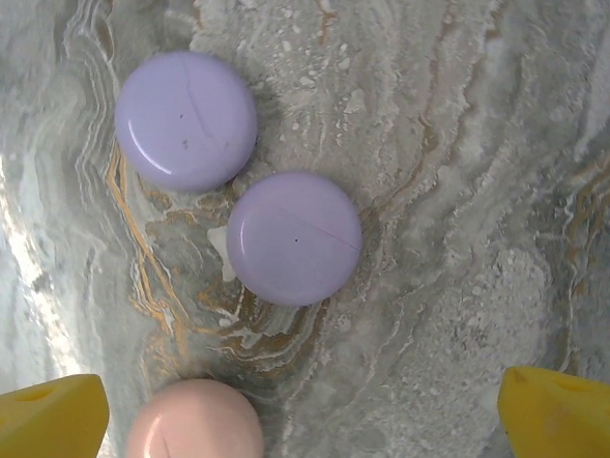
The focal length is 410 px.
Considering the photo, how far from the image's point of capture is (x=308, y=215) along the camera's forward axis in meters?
0.144

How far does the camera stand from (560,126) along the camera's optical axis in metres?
0.170

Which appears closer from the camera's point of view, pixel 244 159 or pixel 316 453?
pixel 244 159

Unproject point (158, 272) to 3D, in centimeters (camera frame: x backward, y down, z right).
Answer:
(-15.6, 1.7, -5.7)

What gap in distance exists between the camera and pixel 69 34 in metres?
0.151

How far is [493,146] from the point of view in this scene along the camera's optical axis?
0.168 meters

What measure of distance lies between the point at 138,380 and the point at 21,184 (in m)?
0.087

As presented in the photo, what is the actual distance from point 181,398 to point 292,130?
108 mm

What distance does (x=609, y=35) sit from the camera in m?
0.171

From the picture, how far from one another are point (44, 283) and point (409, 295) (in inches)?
5.66

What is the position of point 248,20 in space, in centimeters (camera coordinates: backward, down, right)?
(-15.7, -8.1, -2.2)

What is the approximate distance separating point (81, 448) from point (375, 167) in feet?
0.430

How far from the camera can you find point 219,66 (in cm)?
14.0

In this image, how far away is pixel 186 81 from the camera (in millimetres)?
136

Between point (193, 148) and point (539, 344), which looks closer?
point (193, 148)

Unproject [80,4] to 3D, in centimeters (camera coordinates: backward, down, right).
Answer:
(-15.1, -8.5, -8.5)

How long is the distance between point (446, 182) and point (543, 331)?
76 mm

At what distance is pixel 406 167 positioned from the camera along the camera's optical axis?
0.164m

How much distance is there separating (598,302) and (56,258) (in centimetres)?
22.3

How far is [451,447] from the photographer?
0.555 feet

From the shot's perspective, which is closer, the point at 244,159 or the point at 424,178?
the point at 244,159
